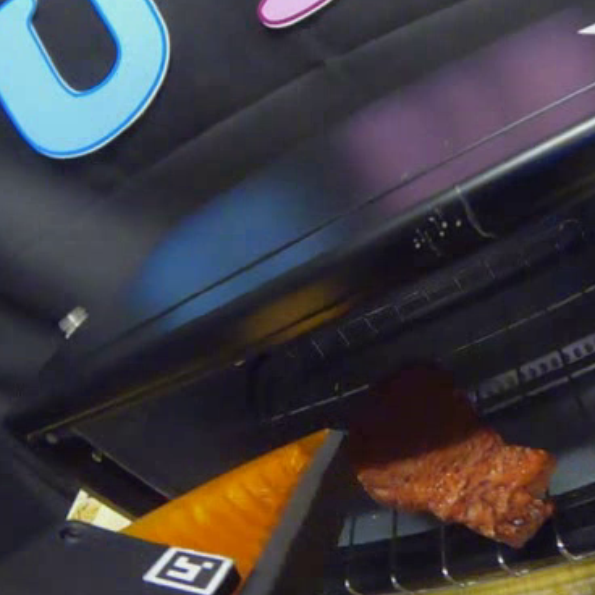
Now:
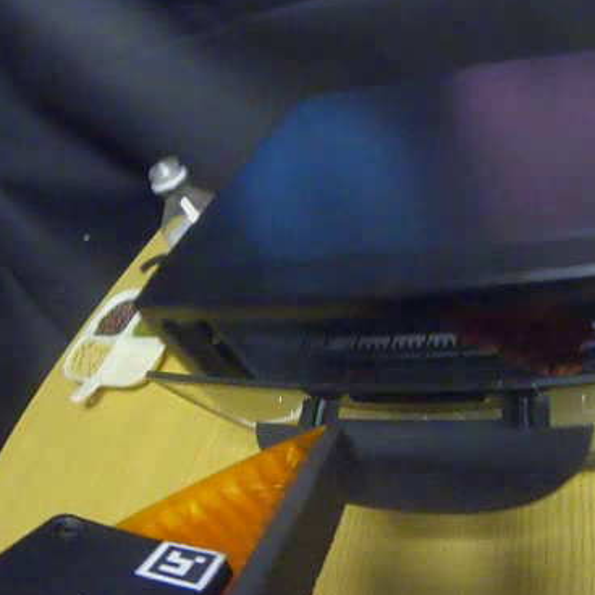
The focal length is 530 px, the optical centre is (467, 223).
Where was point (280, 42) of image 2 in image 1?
[188, 182]
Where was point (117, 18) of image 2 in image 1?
[33, 196]
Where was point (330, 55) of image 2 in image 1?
[241, 182]
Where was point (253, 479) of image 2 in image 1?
on the gripper
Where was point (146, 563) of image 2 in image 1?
on the gripper
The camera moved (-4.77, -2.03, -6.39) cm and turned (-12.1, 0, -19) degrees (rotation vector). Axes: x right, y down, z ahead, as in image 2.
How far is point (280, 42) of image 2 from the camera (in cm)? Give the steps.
In image 1: (188, 182)
Lens distortion: too large to triangulate
Depth ≈ 63.9 cm
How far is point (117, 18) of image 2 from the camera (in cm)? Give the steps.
In image 1: (33, 196)
Lens distortion: too large to triangulate
Depth ≈ 58.3 cm
